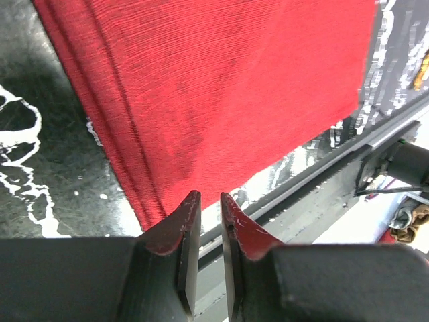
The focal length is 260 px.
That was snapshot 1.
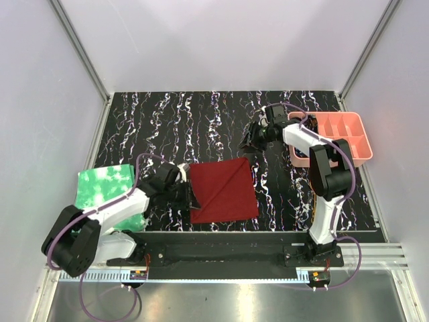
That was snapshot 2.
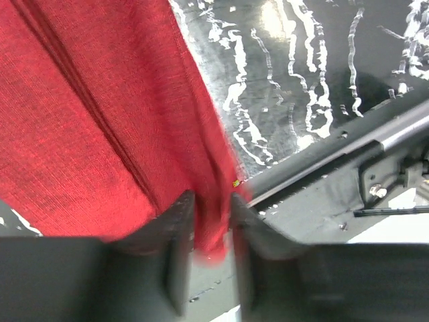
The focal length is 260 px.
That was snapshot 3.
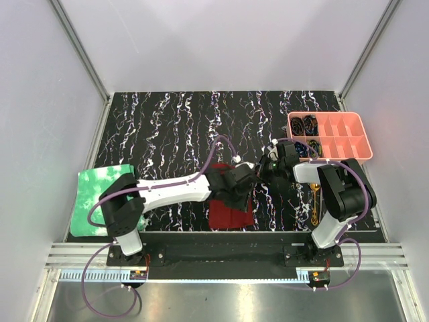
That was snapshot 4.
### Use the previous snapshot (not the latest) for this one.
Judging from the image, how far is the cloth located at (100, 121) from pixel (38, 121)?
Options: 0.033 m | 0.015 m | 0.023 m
0.033 m

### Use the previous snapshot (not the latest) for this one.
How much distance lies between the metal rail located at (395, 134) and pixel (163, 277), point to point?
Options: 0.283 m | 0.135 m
0.283 m

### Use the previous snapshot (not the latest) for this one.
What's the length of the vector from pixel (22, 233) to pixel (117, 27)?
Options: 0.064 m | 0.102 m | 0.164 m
0.164 m

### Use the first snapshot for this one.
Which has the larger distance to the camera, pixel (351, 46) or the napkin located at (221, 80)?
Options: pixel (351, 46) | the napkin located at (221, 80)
pixel (351, 46)

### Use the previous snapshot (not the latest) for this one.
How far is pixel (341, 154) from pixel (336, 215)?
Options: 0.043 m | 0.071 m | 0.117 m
0.071 m

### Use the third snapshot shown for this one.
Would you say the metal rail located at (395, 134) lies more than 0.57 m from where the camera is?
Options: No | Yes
No

